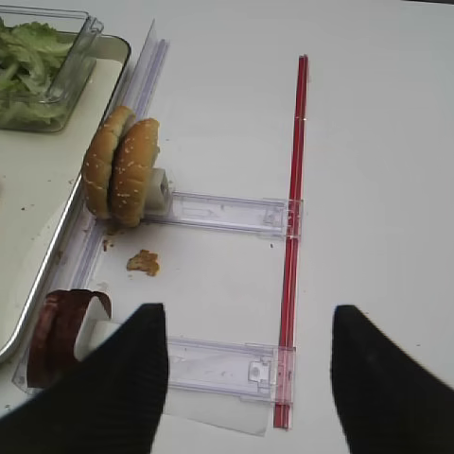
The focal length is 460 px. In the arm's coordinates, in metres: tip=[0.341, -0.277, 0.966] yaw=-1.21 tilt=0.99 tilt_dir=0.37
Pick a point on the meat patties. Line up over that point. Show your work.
Meat patties: at (59, 336)
Going straight down, the gripper lands at: (248, 445)
Gap right in the picture ≈ -0.115 m
Gap up in the picture ≈ 0.052 m
Picture right, in the arm's axes = (cos(yaw), sin(yaw)) = (cos(-1.21), sin(-1.21)) = (0.353, -0.936)
Picture up, in the arm's axes = (-sin(yaw), cos(yaw)) = (0.936, 0.353)
Move = gap right * picture right + gap up * picture up = -0.115 * (0.353, -0.936) + 0.052 * (0.936, 0.353) = (0.008, 0.126) m
Goal = tip + move = (0.341, -0.277) + (0.008, 0.126) = (0.349, -0.151) m
Distance to move = sqrt(0.008^2 + 0.126^2) = 0.126 m
Lined up before moving (within 0.02 m)? 0.126 >= 0.02, so no
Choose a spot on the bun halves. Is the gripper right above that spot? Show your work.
Bun halves: at (122, 169)
Going straight down, the gripper lands at: (248, 445)
Gap right in the picture ≈ -0.090 m
Gap up in the picture ≈ 0.163 m
Picture right, in the arm's axes = (cos(yaw), sin(yaw)) = (cos(-1.21), sin(-1.21)) = (0.353, -0.936)
Picture up, in the arm's axes = (-sin(yaw), cos(yaw)) = (0.936, 0.353)
Move = gap right * picture right + gap up * picture up = -0.090 * (0.353, -0.936) + 0.163 * (0.936, 0.353) = (0.121, 0.142) m
Goal = tip + move = (0.341, -0.277) + (0.121, 0.142) = (0.462, -0.135) m
Distance to move = sqrt(0.121^2 + 0.142^2) = 0.187 m
Lined up (within 0.02 m)? 0.187 >= 0.02, so no
